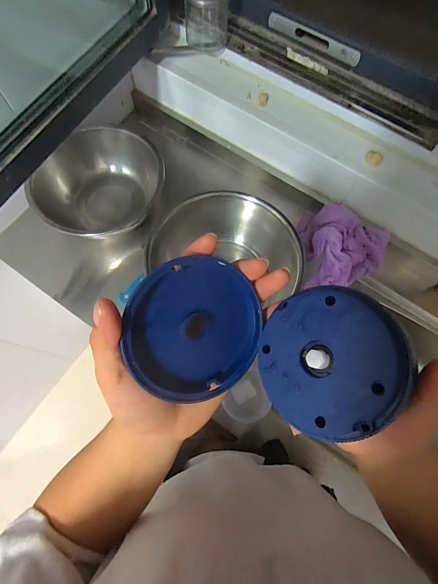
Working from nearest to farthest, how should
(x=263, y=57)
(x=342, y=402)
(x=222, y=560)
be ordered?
(x=342, y=402) < (x=222, y=560) < (x=263, y=57)

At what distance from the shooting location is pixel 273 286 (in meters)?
0.191

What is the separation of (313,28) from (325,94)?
0.116 m

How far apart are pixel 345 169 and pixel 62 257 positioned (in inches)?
24.50

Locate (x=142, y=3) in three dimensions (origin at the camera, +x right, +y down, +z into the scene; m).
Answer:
(-0.140, -0.530, 0.550)

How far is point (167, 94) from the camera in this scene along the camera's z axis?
0.684 meters

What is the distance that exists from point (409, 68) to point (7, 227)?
2.747ft

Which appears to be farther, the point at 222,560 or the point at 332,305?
the point at 222,560

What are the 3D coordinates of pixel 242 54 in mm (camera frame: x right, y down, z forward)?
(48, -485, 613)

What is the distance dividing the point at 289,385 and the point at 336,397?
0.026m

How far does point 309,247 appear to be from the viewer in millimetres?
638

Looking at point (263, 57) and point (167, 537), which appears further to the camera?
point (263, 57)

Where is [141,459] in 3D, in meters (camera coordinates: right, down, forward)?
(-0.055, 0.119, 0.214)

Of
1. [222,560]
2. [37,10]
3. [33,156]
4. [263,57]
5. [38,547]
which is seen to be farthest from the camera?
[37,10]

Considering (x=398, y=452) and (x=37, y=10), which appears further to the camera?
(x=37, y=10)

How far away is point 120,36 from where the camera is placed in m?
0.528

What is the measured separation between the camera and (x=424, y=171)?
0.550m

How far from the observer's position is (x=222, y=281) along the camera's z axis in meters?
0.191

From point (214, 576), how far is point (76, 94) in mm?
612

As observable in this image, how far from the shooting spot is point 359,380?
0.150 m

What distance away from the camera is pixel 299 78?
0.592 meters

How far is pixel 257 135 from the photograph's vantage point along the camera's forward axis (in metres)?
0.625

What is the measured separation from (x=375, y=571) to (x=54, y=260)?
2.324 ft
